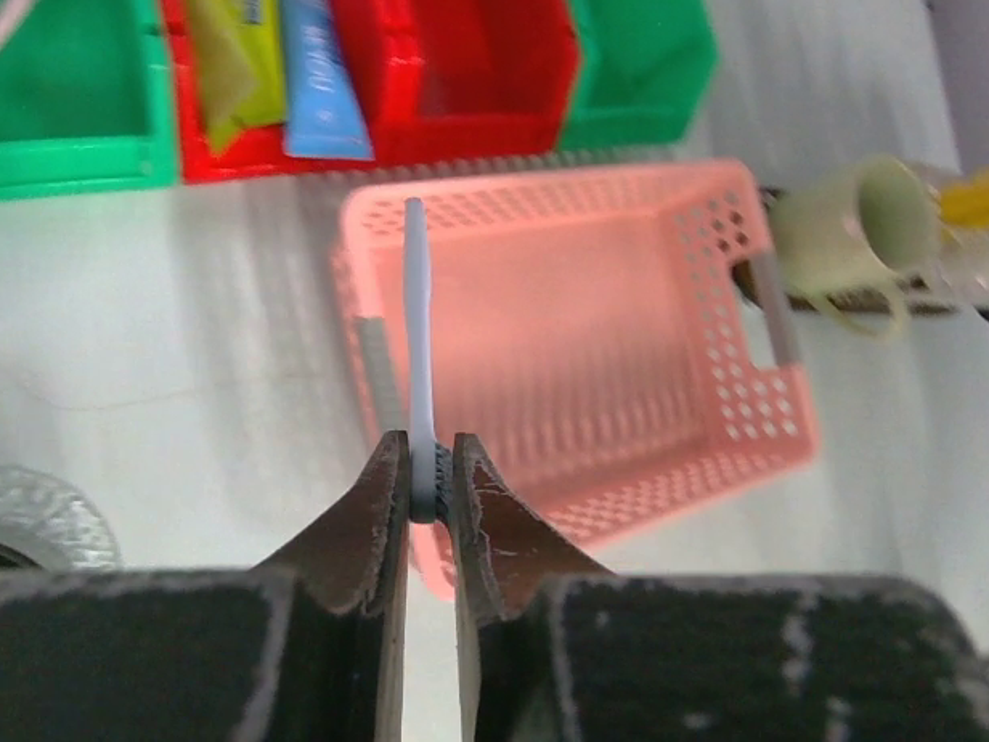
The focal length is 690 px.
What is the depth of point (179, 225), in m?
0.39
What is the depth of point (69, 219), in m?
0.36
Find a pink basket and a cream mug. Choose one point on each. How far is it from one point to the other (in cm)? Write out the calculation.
Pink basket: at (617, 400), depth ≈ 49.2 cm
Cream mug: at (853, 224), depth ≈ 45.8 cm
Offset across the image ≈ 19.2 cm
Depth offset = 49.2 - 45.8 = 3.4 cm
Distance = √(offset across the image² + depth offset²) = √(19.2² + 3.4²) = 19.5 cm
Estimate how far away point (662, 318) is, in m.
0.52
